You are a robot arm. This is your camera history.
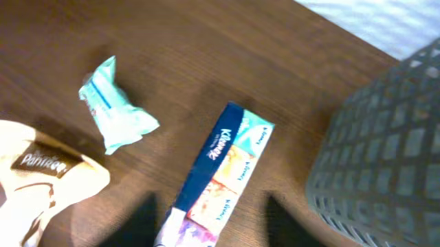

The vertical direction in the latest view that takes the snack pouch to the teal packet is up.
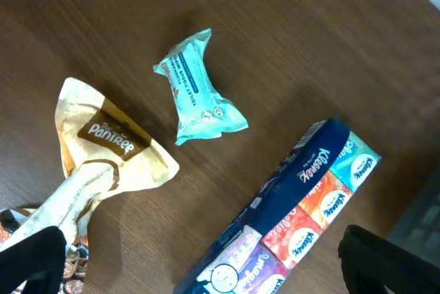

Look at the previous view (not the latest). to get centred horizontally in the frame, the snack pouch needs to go right.
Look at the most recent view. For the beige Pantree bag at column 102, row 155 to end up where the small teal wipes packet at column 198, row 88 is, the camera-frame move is 9.5 centimetres right, 7.0 centimetres up and 1.8 centimetres forward.
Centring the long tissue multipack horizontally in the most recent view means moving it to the left.
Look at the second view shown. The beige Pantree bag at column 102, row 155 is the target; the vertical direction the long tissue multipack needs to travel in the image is up.
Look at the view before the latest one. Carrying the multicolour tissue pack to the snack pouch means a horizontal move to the left in the frame.
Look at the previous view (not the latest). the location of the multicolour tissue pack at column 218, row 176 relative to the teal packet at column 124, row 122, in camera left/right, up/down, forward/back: 12.1 centimetres right, 6.8 centimetres down and 0.2 centimetres back
